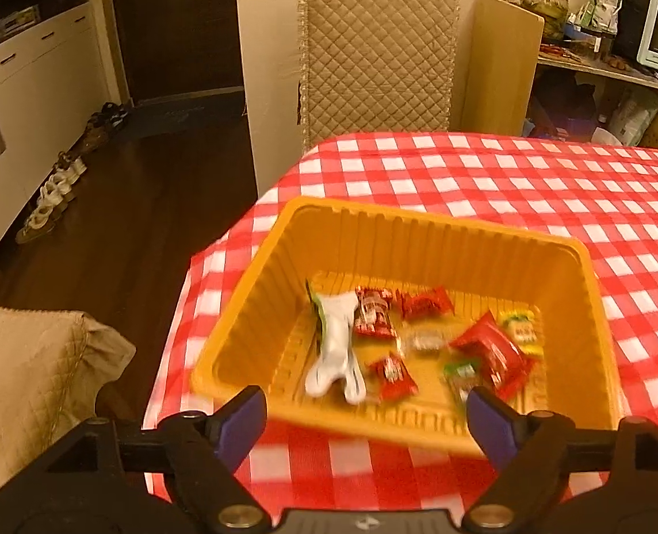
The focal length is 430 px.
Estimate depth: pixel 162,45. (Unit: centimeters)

It's 252.5 cm away.

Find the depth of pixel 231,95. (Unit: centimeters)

Roughly 272.2 cm.

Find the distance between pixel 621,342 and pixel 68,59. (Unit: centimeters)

My estimate is 277.5 cm.

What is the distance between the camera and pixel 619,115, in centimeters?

About 115.9 cm.

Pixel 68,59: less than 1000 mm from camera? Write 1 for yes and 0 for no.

0

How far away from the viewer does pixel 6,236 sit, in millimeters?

Its depth is about 1703 mm.

